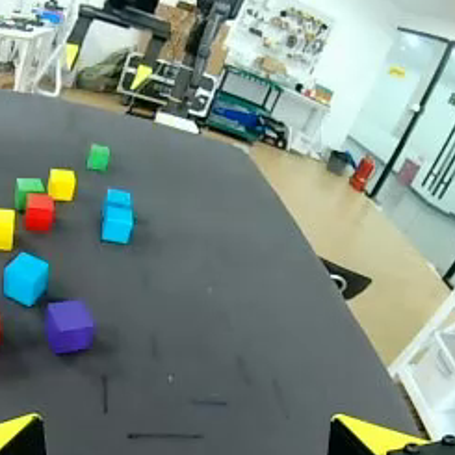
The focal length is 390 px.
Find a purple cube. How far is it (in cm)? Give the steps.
Location: (67, 320)
Edges: (65, 301), (74, 352)
Span in the image = √((74 - 65)² + (352 - 301)²) = 52 px
Physical span ≈ 4.1 cm
Depth = focal length · physical span / span in the image = 390 · 4.1 / 52 = 30.7 cm
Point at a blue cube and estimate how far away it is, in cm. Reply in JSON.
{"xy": [26, 277], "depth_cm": 30.8}
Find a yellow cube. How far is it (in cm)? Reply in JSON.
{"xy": [0, 221], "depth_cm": 34.7}
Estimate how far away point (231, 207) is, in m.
0.626
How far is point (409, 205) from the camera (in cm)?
377.7
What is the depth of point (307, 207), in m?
3.137
